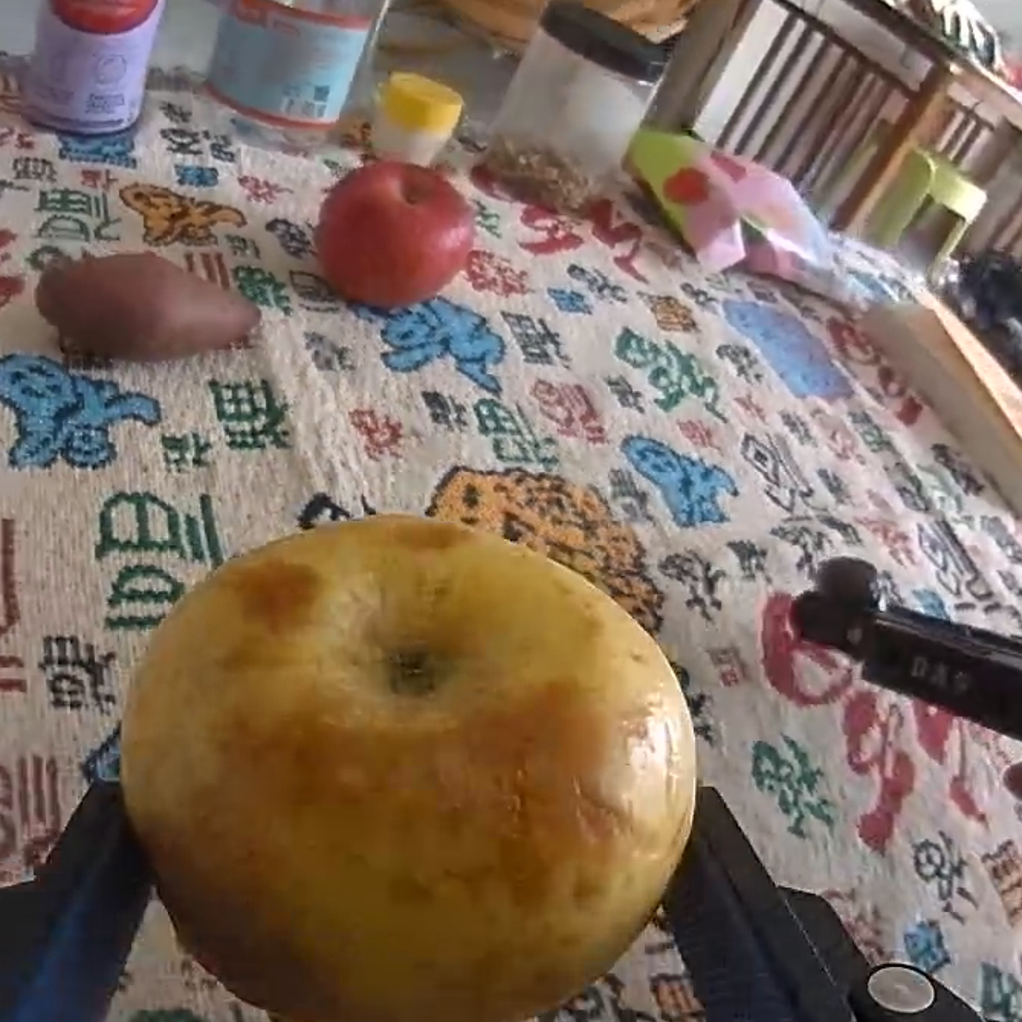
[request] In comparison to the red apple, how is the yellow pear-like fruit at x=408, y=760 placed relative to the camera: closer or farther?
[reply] Closer
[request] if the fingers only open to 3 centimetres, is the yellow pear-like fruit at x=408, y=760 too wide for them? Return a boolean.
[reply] True
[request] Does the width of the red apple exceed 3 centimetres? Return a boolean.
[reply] True
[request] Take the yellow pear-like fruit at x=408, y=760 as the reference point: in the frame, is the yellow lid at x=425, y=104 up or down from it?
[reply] Up
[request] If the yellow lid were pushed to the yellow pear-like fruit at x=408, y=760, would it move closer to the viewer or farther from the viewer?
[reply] Closer
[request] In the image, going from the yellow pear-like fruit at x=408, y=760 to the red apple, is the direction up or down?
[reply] Up
